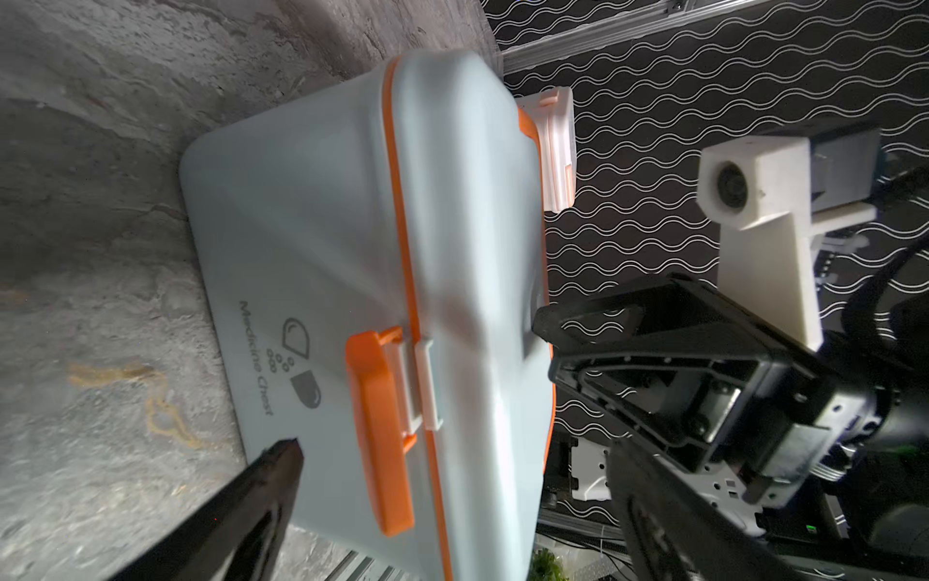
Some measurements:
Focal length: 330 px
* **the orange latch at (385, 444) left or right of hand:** left
